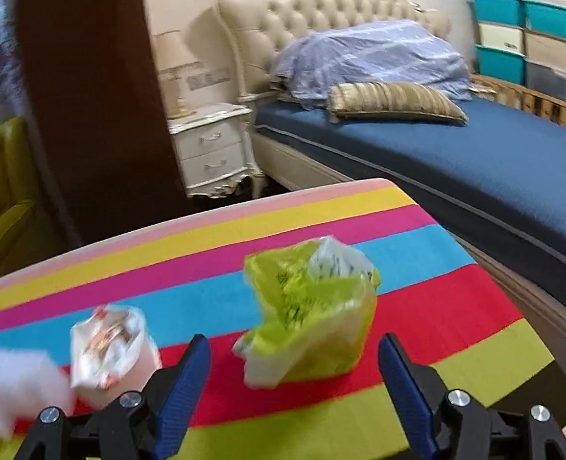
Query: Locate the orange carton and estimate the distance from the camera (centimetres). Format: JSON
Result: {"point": null, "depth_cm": null}
